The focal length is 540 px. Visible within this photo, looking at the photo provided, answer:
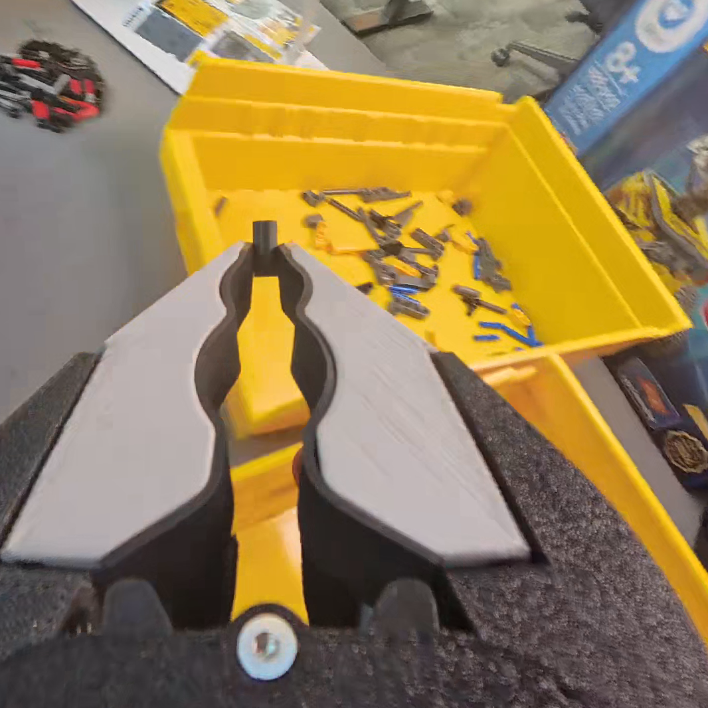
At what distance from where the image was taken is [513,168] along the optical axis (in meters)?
0.457

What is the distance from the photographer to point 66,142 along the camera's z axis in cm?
33.7

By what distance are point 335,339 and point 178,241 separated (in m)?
0.285

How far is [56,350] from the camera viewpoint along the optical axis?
27.9 cm

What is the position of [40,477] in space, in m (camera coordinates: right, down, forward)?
(-0.043, 0.016, 0.069)

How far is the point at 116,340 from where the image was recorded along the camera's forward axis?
9.3 cm

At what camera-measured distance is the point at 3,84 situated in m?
0.328

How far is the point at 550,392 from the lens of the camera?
0.315 metres

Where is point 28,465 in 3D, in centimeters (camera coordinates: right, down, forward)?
(-4.6, 1.5, 7.0)

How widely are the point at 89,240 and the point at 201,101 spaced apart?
113 millimetres

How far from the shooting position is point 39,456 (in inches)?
2.80

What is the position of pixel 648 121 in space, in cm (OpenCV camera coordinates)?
(21.1, -17.6, 41.6)

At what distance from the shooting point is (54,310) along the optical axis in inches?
11.32

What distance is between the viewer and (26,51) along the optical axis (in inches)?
13.60
